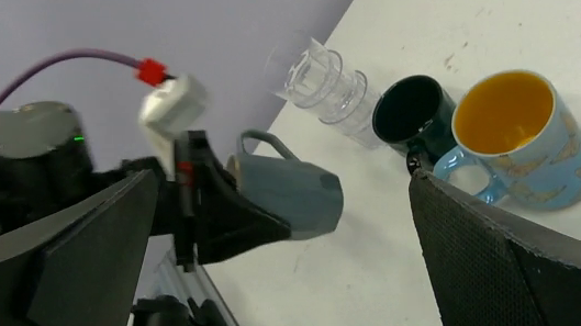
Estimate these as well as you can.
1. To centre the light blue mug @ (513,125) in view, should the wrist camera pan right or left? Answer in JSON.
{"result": "right"}
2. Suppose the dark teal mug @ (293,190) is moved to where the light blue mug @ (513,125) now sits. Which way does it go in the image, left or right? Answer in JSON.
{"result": "right"}
